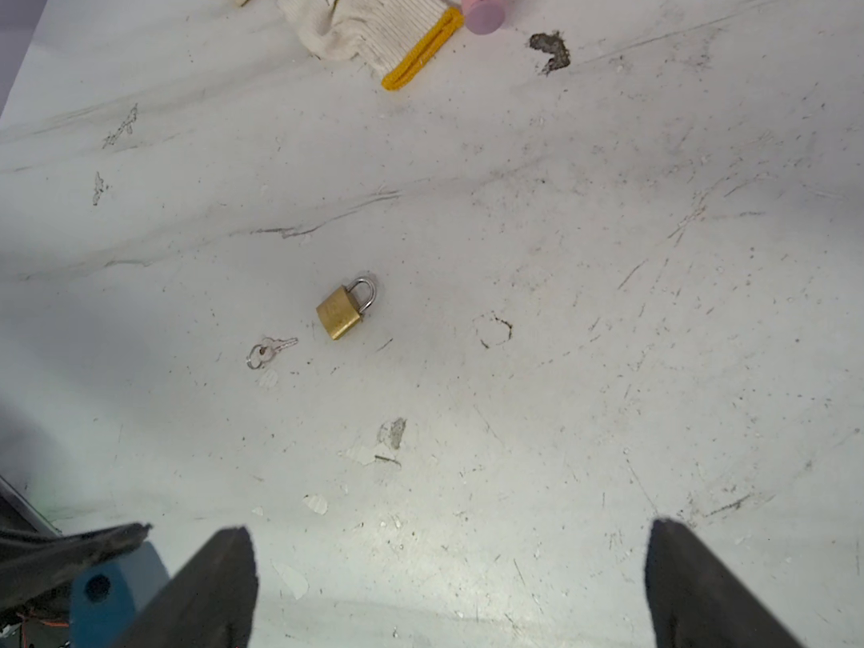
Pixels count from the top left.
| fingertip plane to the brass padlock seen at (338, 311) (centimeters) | 23.6 |
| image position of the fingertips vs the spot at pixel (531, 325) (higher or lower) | lower |
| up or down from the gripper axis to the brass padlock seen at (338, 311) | down |
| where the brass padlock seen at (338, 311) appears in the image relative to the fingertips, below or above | above |
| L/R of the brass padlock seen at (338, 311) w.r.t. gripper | left |
